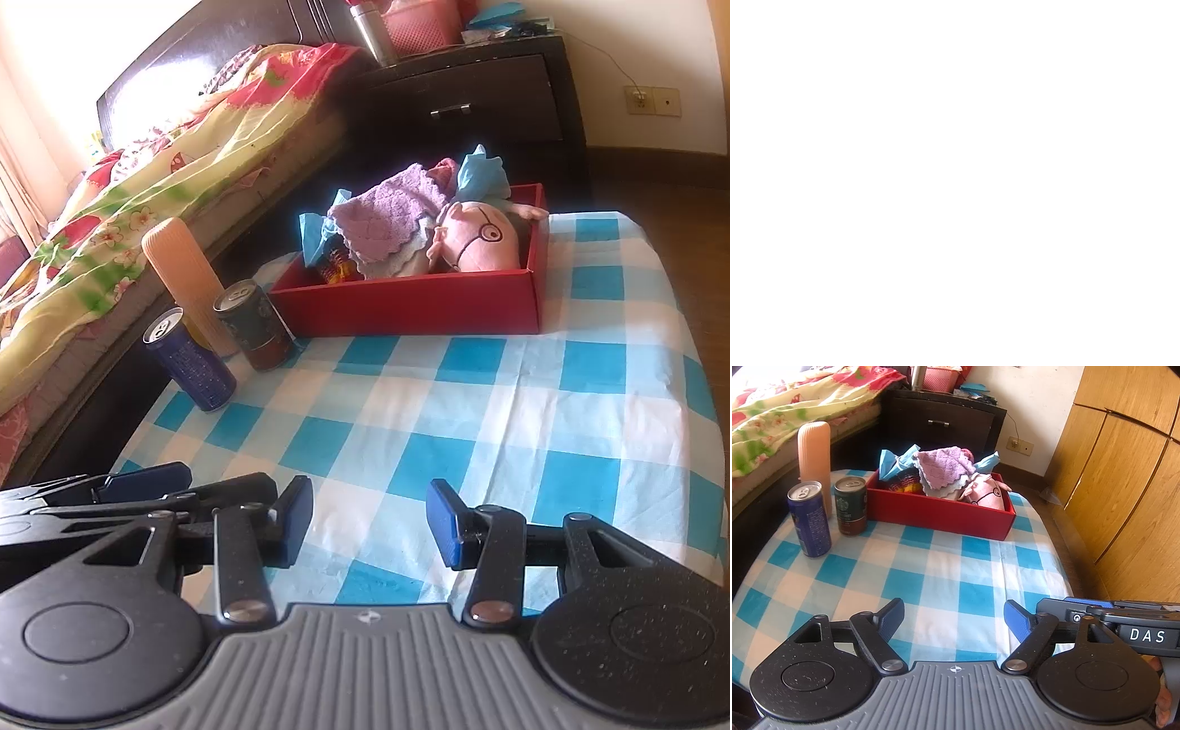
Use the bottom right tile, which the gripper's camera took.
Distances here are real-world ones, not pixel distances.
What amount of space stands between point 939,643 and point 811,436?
14.01 inches

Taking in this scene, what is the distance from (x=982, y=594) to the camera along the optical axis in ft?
1.04

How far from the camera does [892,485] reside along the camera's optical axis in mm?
387

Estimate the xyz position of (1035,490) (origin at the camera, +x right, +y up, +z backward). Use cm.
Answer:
(56.6, 46.0, -135.8)

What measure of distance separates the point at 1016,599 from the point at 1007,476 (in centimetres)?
120.2

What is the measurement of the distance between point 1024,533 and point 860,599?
36.5 centimetres

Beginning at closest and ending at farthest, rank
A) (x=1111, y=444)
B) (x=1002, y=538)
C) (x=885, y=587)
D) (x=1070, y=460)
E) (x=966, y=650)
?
1. (x=966, y=650)
2. (x=885, y=587)
3. (x=1002, y=538)
4. (x=1111, y=444)
5. (x=1070, y=460)

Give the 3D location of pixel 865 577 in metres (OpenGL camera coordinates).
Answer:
(-0.135, -0.033, -0.292)

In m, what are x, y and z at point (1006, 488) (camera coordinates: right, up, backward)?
(0.107, 0.142, -0.421)

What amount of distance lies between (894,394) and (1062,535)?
3.516ft

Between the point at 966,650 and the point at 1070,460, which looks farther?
the point at 1070,460

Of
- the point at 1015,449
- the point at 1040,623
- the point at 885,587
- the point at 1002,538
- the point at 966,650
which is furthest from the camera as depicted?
the point at 1015,449

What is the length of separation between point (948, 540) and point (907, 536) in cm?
7.5

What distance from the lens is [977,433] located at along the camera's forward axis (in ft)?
2.64

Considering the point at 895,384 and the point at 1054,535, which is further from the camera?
the point at 1054,535

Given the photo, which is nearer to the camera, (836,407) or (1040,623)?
(1040,623)

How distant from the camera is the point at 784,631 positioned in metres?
0.19

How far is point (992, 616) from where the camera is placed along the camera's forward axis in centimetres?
29.5

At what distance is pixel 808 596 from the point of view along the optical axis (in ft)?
0.79

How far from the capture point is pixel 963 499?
1.311ft

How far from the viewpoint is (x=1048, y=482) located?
3.974 feet

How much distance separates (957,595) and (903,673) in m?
0.25

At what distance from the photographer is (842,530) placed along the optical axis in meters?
0.33
